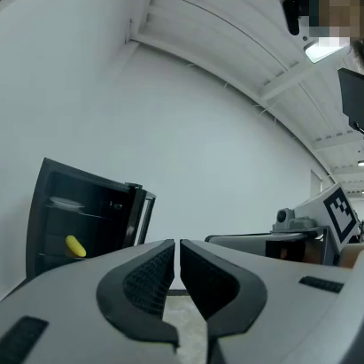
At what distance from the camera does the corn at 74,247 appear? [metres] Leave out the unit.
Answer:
0.486
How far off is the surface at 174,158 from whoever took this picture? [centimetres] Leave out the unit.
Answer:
130.0
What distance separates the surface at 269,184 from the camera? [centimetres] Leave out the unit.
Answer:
178.3
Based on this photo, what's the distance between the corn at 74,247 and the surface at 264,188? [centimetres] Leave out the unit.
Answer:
208.4
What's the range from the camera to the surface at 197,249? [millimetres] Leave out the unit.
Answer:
94
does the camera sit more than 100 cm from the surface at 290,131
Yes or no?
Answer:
yes
